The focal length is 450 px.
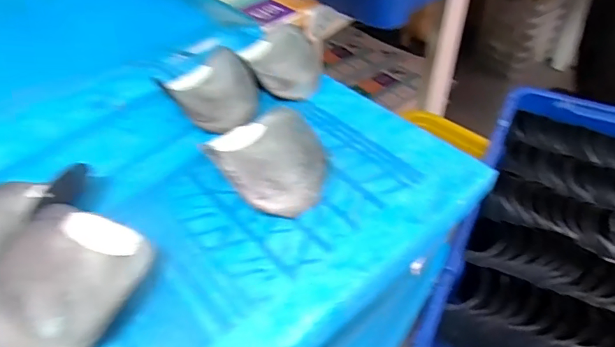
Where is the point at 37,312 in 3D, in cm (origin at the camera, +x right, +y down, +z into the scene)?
(-20.4, 10.5, 33.8)

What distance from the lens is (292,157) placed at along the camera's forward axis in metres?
0.461

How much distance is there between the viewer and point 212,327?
34.7cm

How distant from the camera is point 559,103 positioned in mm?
899

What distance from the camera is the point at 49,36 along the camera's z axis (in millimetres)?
732

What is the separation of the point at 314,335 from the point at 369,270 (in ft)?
0.233

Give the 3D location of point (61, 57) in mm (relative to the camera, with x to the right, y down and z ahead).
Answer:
(-377, -178, 685)

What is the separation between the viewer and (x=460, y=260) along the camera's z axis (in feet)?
2.083

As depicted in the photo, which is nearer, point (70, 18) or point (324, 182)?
point (324, 182)

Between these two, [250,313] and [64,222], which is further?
[64,222]

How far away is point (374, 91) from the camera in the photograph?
71.84 inches

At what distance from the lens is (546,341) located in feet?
1.905

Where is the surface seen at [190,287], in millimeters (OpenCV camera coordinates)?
(-98, 95, 374)

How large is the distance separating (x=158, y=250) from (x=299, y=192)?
0.458 feet

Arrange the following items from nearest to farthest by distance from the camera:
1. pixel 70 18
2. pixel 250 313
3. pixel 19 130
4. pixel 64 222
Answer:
pixel 250 313 < pixel 64 222 < pixel 19 130 < pixel 70 18

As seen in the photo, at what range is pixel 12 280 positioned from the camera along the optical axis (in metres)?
0.338

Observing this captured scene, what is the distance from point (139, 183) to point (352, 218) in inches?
8.69

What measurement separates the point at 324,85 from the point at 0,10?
0.637 m

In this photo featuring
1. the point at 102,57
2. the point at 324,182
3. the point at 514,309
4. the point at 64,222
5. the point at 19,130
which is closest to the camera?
the point at 64,222

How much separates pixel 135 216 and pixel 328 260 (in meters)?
0.190

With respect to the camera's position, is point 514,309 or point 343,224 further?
point 514,309

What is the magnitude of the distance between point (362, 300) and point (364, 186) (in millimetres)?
119

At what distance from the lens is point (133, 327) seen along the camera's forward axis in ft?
1.137
